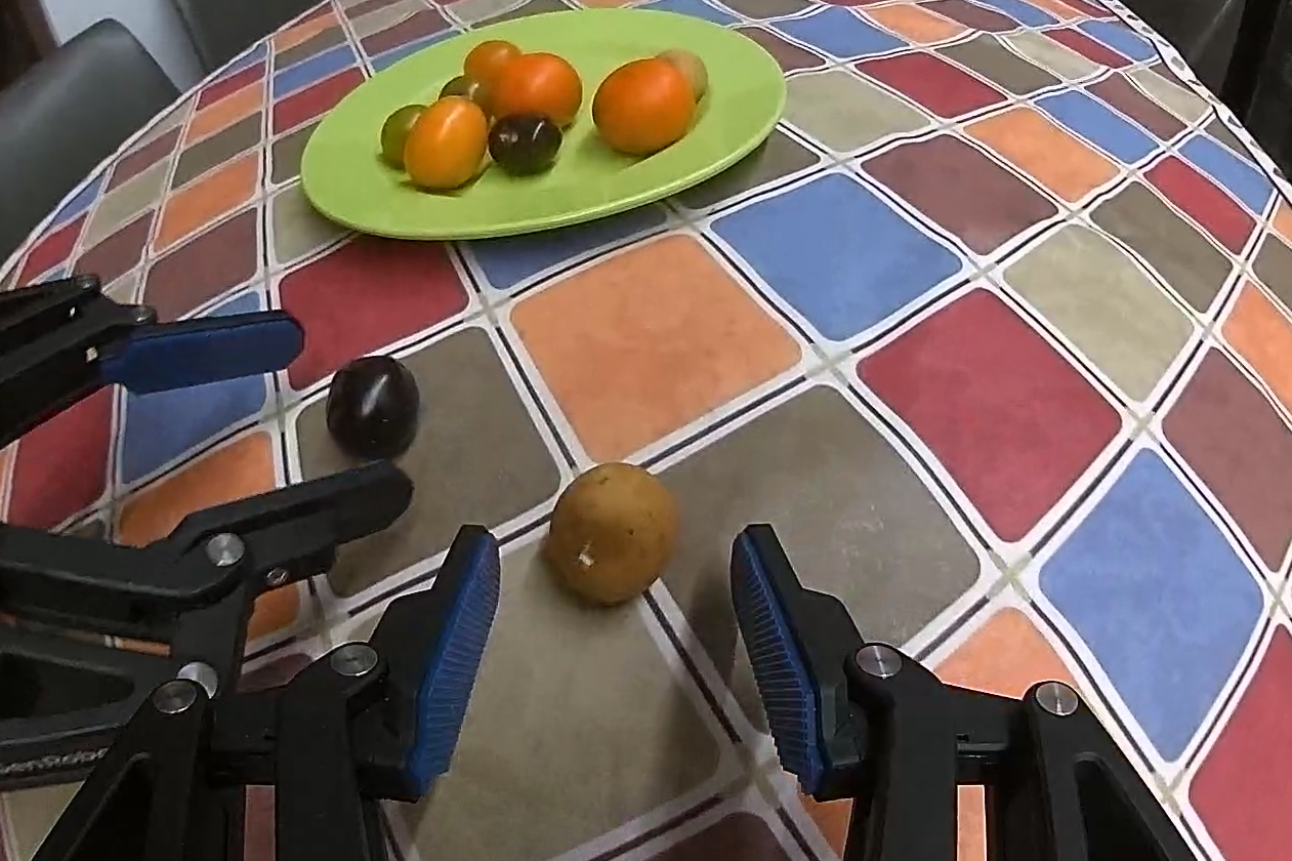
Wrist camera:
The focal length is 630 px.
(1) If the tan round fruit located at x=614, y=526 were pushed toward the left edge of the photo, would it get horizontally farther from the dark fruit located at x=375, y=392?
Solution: no
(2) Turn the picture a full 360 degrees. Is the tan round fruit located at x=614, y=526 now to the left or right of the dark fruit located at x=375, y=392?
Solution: right
